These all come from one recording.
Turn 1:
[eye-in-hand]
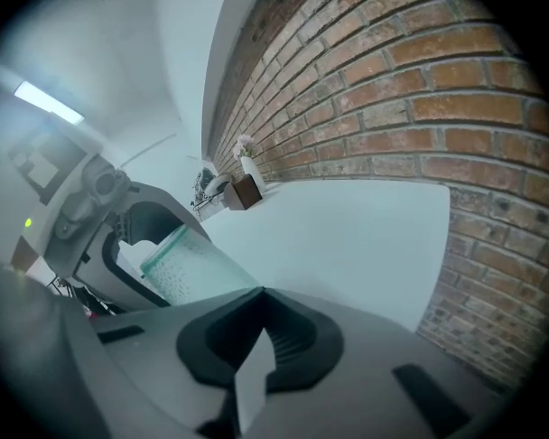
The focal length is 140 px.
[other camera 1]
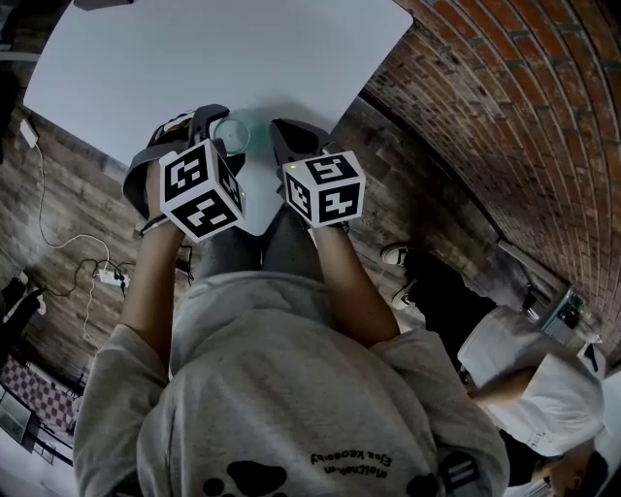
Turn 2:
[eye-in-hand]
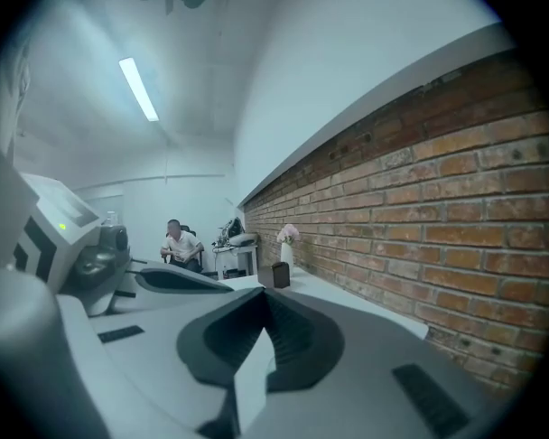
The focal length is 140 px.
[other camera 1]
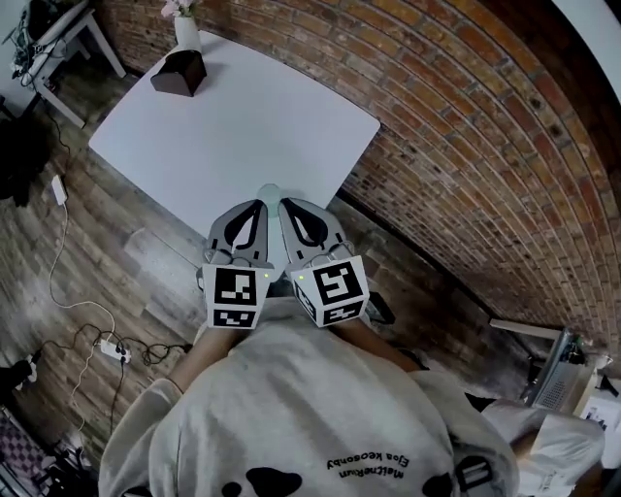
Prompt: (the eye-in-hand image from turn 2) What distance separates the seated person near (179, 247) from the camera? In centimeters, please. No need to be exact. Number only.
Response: 171

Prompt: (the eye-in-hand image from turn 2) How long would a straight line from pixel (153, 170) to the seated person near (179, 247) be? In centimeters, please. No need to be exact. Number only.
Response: 174

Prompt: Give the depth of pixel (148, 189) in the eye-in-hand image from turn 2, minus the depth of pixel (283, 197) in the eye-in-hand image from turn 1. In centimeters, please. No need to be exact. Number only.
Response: 153

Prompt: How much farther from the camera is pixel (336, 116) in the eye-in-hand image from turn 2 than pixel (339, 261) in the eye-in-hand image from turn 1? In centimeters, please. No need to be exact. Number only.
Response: 21

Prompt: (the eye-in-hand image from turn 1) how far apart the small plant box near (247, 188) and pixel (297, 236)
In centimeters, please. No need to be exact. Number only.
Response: 35

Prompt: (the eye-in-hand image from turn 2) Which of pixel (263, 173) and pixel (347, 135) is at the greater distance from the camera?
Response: pixel (263, 173)

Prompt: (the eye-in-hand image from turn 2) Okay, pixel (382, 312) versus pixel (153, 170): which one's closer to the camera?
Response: pixel (382, 312)

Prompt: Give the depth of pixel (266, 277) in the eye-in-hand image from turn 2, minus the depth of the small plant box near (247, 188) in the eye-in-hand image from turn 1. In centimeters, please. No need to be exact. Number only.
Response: 10

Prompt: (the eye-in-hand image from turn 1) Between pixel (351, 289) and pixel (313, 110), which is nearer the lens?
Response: pixel (351, 289)

